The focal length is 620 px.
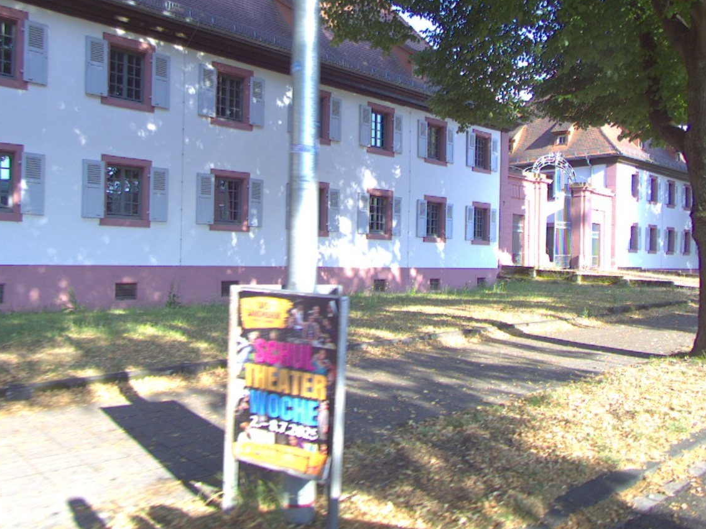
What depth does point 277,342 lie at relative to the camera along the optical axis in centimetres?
798

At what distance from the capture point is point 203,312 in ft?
37.5

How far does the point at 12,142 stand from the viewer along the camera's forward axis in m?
13.2

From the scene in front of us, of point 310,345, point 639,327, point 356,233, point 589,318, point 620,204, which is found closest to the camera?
point 310,345

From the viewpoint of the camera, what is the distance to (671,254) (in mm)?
41986

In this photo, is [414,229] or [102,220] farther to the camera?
[414,229]

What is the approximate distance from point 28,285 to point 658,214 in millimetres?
37712

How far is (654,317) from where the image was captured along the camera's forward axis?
1395 cm

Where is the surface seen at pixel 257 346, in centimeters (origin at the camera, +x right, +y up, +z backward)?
(-117, -97, -751)

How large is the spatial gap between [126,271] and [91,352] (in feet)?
28.7

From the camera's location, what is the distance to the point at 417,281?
23.5 metres

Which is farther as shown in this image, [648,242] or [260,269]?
[648,242]

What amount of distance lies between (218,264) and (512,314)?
27.8 feet

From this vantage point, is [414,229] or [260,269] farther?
[414,229]

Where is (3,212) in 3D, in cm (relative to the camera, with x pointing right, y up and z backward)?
(-781, 112, -1308)

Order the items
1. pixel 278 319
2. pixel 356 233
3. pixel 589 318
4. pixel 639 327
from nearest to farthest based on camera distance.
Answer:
pixel 278 319
pixel 639 327
pixel 589 318
pixel 356 233

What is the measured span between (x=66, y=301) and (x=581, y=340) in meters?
11.0

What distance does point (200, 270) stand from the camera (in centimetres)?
1670

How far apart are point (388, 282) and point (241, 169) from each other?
7255 millimetres

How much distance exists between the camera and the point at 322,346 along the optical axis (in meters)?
7.77

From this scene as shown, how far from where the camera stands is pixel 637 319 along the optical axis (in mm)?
13360

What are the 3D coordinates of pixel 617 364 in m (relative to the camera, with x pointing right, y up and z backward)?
(3.25, -1.19, -8.04)

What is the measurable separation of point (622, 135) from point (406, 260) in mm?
13709
